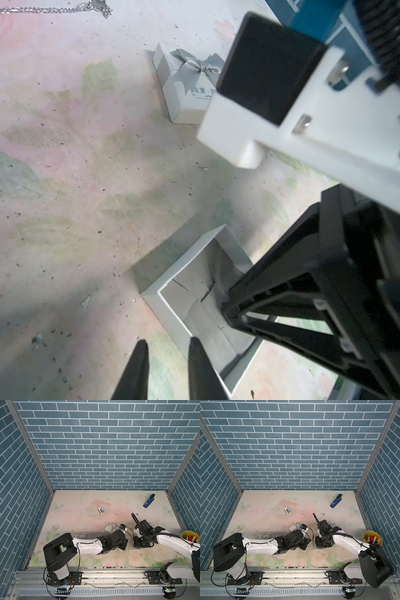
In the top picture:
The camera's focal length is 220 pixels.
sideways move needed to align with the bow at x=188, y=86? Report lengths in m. 0.019 meters right
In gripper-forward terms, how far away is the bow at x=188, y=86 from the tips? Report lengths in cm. Approximately 17.5 centimeters
